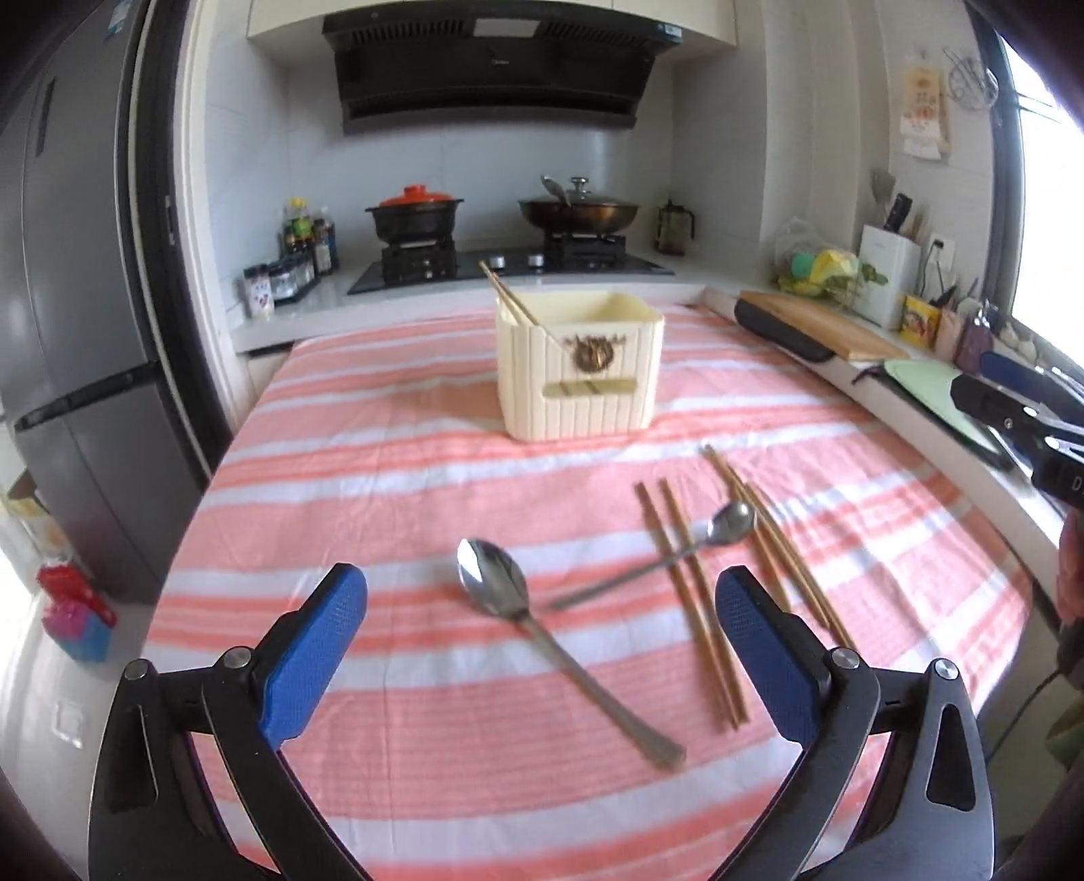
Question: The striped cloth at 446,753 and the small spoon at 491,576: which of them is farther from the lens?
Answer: The small spoon

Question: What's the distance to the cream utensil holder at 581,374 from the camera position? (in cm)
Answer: 39.4 cm

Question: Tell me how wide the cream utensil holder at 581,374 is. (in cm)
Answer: 16.0 cm

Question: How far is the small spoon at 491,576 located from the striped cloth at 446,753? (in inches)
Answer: 4.9 in

